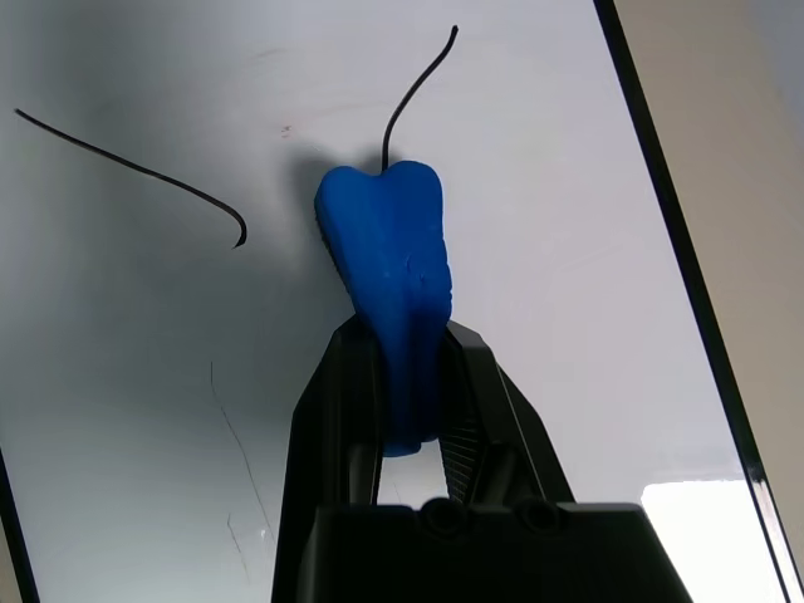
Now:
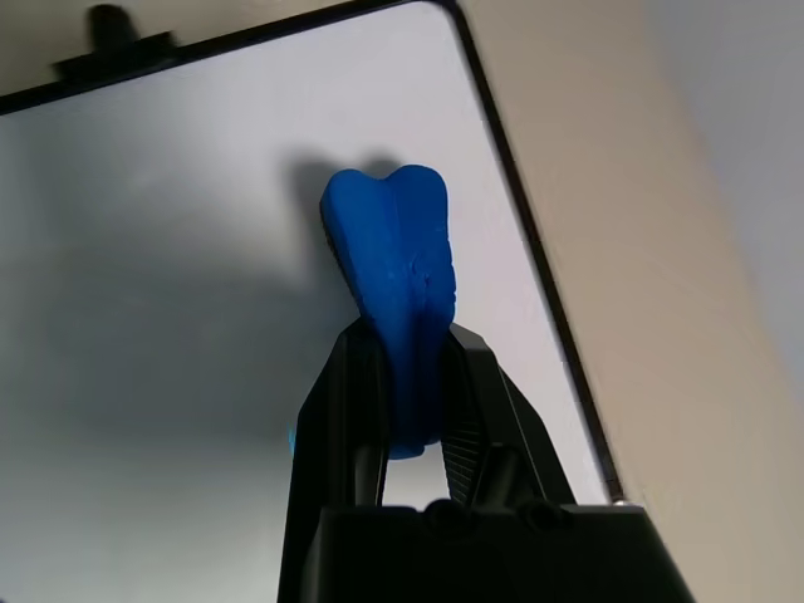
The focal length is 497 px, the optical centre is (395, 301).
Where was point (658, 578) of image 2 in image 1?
on the gripper
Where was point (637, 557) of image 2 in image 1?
on the gripper
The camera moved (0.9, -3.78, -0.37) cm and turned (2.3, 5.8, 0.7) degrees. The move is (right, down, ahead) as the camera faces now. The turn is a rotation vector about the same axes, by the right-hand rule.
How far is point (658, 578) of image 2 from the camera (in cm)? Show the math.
In image 1: it moves with the camera, so can't triangulate
Depth ≈ 5.8 cm
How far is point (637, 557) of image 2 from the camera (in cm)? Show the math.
In image 1: it moves with the camera, so can't triangulate
Depth ≈ 6.0 cm
